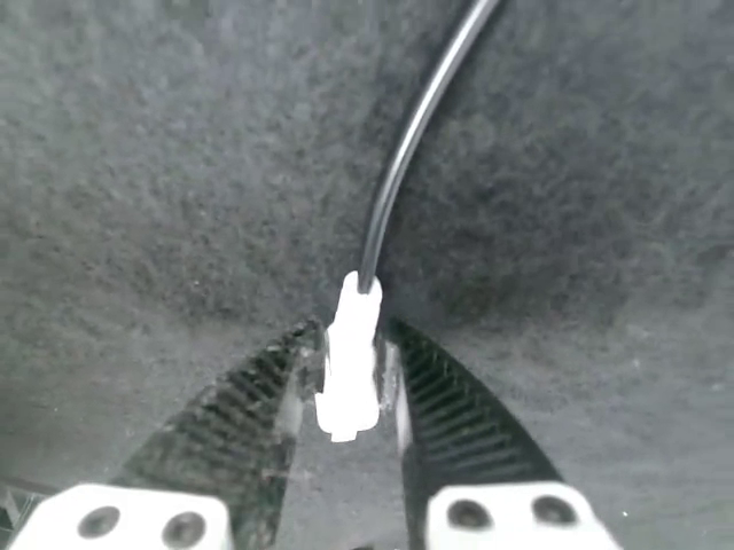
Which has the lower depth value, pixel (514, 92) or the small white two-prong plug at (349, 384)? Pixel (514, 92).
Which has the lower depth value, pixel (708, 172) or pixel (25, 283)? Pixel (708, 172).
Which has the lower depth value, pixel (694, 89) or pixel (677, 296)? Pixel (694, 89).
